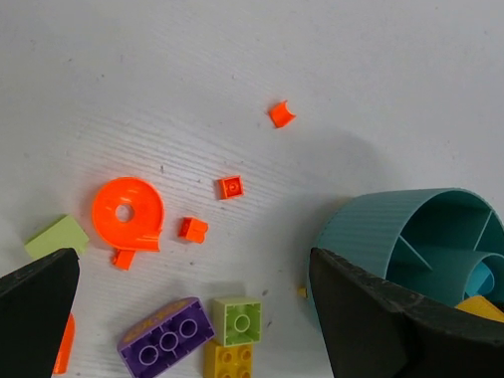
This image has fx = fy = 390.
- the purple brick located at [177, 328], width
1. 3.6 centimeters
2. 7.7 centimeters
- 1
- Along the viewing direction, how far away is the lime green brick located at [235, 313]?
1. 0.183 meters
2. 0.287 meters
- 2
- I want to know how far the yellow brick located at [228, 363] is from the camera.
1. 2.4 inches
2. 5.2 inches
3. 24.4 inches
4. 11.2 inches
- 4
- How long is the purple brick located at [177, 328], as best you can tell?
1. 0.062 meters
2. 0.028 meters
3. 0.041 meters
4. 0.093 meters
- 1
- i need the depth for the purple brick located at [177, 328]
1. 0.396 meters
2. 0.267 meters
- 2
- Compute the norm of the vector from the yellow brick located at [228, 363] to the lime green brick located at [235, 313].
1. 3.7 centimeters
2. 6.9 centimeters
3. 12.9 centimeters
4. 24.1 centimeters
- 1
